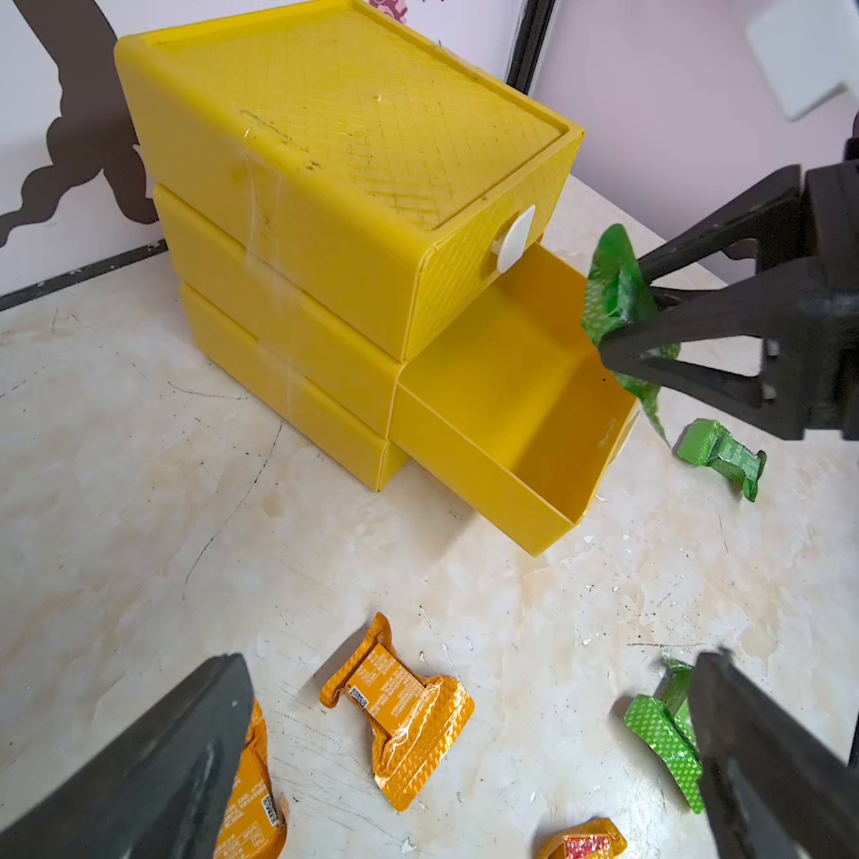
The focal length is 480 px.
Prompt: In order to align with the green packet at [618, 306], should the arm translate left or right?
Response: right

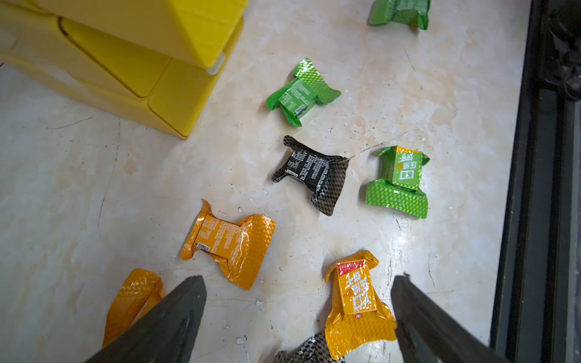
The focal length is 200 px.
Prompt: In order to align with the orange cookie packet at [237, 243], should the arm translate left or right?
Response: left

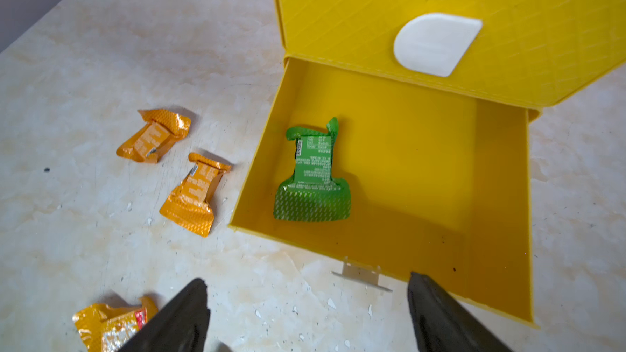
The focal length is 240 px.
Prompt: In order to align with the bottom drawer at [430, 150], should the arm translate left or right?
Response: right

